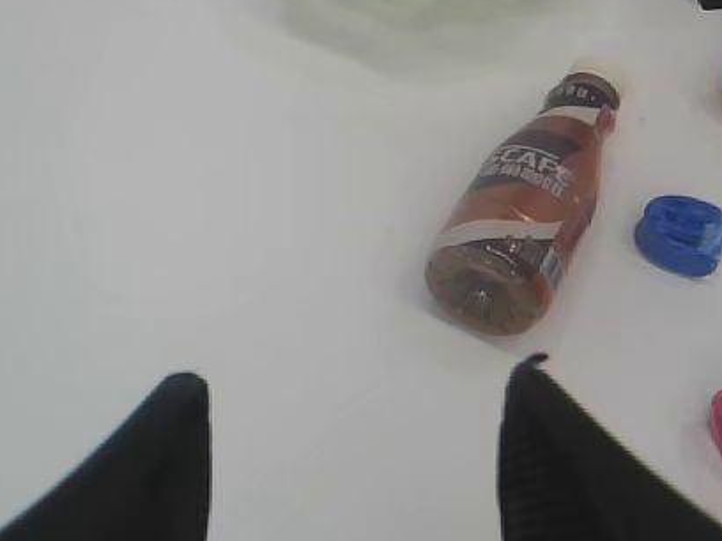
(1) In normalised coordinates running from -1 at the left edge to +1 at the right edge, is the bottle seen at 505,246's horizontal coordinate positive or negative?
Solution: positive
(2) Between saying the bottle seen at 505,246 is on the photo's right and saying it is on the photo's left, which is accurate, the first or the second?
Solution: the first
